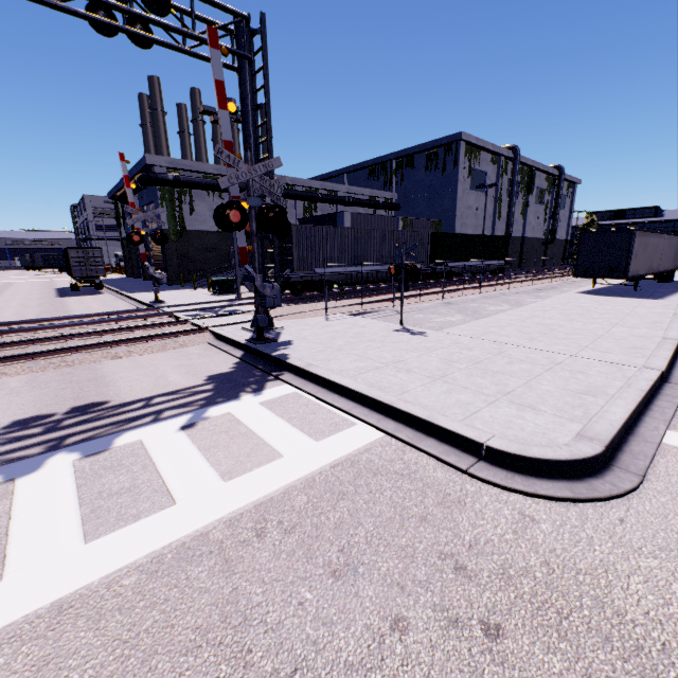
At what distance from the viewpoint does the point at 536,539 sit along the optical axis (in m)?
3.27

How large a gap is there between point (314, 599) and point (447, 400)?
379 cm

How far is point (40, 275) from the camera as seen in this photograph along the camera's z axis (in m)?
58.8

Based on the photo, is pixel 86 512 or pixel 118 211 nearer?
pixel 86 512

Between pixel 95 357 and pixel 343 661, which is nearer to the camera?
pixel 343 661

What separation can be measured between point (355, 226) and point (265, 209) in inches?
997

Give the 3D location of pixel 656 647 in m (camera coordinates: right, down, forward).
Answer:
(2.21, 2.15, 2.36)

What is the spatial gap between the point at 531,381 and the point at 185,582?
6.34m

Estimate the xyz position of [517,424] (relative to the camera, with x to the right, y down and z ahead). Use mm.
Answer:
(2598, 1241, 4934)

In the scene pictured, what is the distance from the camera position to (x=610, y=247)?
63.5ft

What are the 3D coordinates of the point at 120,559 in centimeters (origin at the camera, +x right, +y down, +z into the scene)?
(-201, 203, 311)

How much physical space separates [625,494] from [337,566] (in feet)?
11.0

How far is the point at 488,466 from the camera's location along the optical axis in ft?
14.0

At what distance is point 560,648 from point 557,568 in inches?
28.5

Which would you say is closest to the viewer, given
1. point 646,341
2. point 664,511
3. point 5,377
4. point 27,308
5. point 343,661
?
point 343,661

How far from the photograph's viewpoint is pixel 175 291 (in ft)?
82.1

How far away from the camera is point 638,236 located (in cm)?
1897

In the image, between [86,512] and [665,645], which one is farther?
[86,512]

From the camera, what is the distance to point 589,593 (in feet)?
9.00

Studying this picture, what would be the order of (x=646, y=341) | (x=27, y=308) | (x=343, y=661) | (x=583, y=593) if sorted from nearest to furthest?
(x=343, y=661) → (x=583, y=593) → (x=646, y=341) → (x=27, y=308)

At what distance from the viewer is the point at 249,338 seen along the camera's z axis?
10078 mm

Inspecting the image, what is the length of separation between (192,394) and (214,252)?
29.6 metres

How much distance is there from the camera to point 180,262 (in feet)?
103
